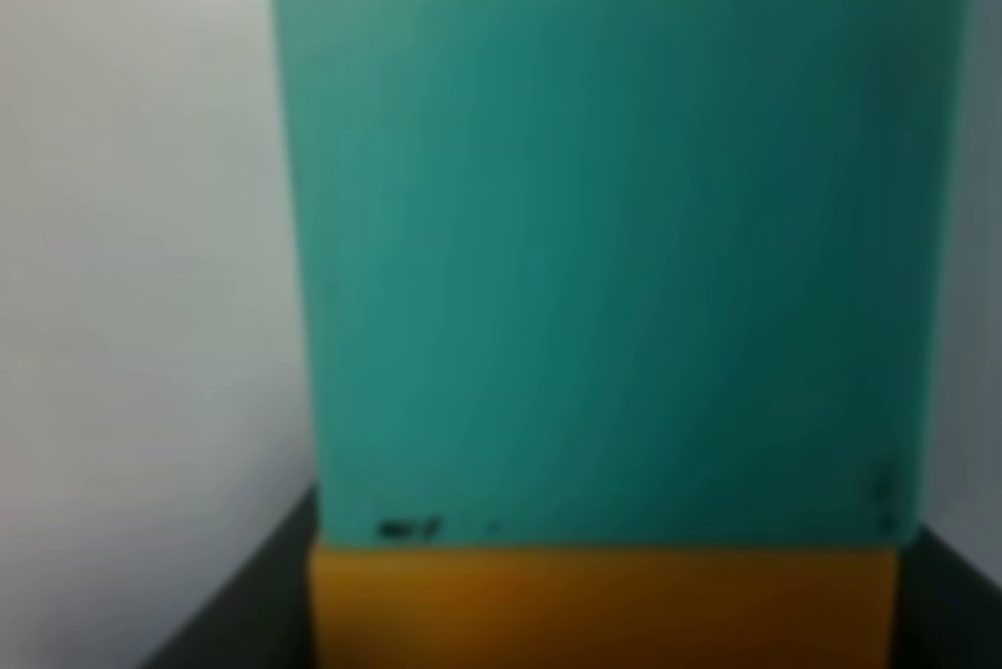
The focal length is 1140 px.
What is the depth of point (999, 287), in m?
0.124
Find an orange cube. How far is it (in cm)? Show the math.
Pixel: (605, 594)
Edge pixels: (311, 607), (894, 607)
Apparent size = 894 - 311 = 583 px
Actual size: about 4.9 cm
Depth = focal length * actual size / apparent size = 1140 * 4.9 / 583 = 9.6 cm
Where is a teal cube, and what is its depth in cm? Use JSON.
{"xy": [617, 229], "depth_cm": 8.1}
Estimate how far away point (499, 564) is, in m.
0.092
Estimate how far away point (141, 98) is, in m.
0.117
